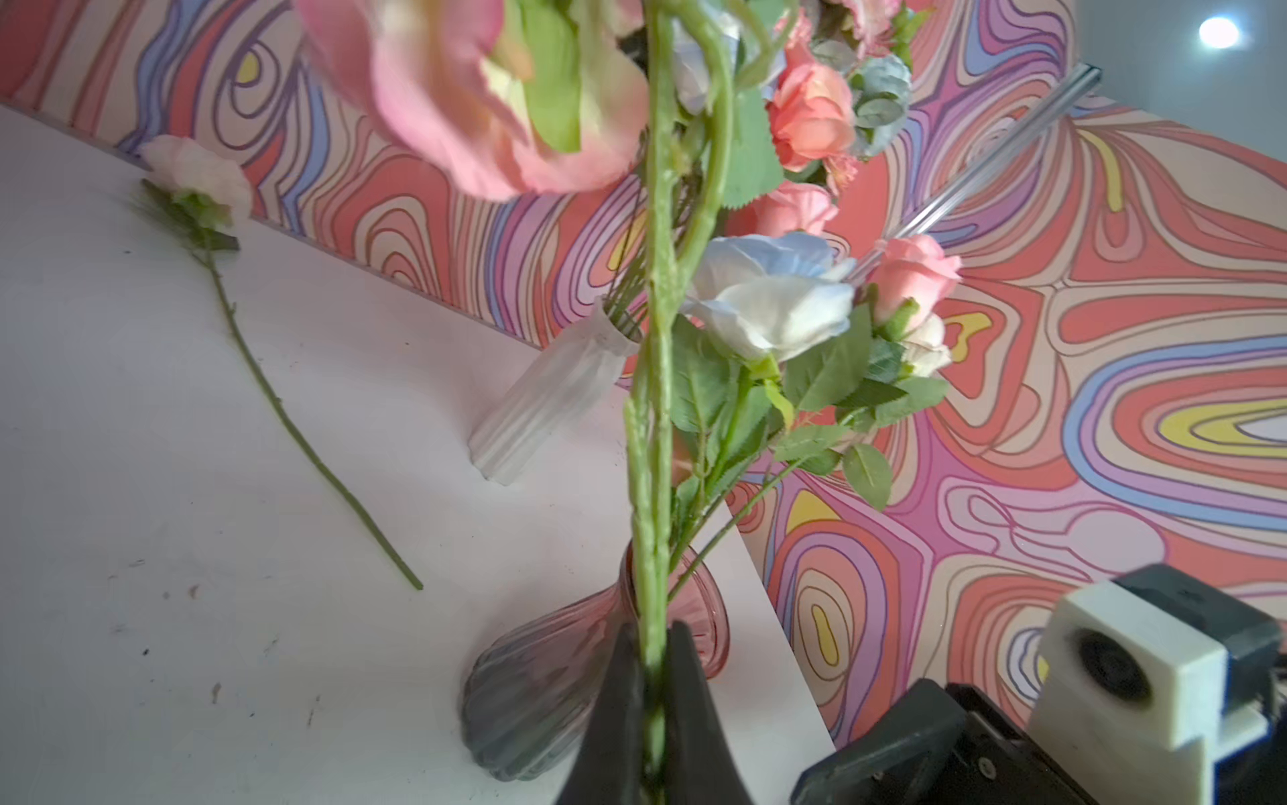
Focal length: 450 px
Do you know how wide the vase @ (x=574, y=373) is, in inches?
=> 2.9
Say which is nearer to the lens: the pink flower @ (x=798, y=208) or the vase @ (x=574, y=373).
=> pink flower
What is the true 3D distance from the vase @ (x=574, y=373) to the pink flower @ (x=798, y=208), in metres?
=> 0.262
